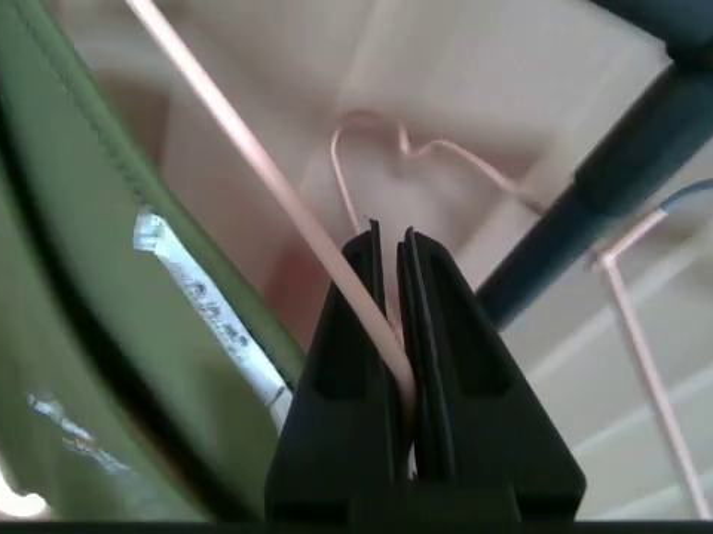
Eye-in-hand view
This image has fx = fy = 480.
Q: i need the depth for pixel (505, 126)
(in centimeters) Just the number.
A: 32
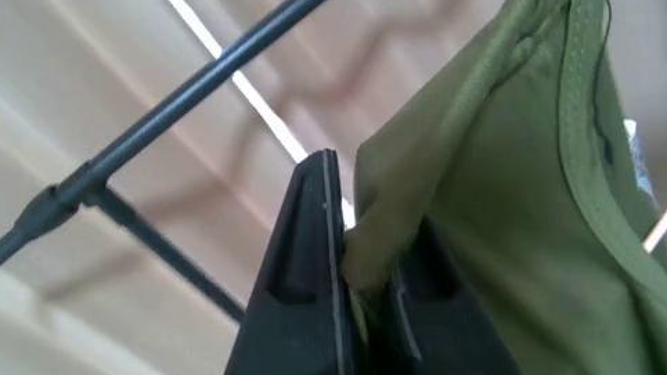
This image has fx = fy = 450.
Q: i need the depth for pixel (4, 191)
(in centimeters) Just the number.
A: 52
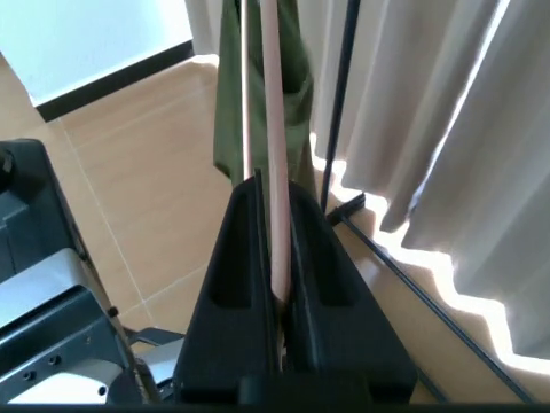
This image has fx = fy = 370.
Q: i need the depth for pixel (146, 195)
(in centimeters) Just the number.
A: 138
